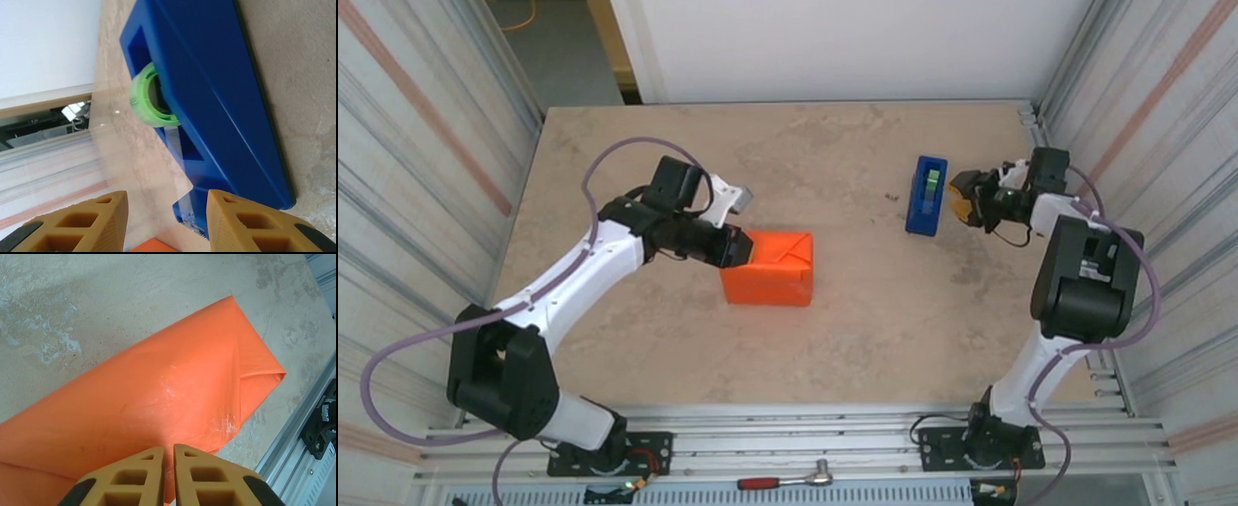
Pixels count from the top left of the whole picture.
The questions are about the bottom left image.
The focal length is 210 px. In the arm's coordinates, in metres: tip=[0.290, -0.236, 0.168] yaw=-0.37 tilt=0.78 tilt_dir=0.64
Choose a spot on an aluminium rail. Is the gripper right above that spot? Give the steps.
Aluminium rail: pixel (310, 412)
Spot straight below the gripper: (167, 453)
Offset right in the image ≈ 0.414 m
Offset up in the image ≈ 0.024 m
Image right, in the arm's axes = (cos(yaw), sin(yaw)) = (cos(-0.37), sin(-0.37)) = (0.932, -0.362)
Image up, in the arm's axes = (-sin(yaw), cos(yaw)) = (0.362, 0.932)
Move = offset right × image right + offset up × image up = 0.414 × (0.932, -0.362) + 0.024 × (0.362, 0.932) = (0.395, -0.128) m
New position = tip + move = (0.290, -0.236) + (0.395, -0.128) = (0.685, -0.364) m
Distance to move = √(0.395² + (-0.128)²) = 0.415 m
Lined up (within 0.02 m)? 0.415 ≥ 0.02, so no
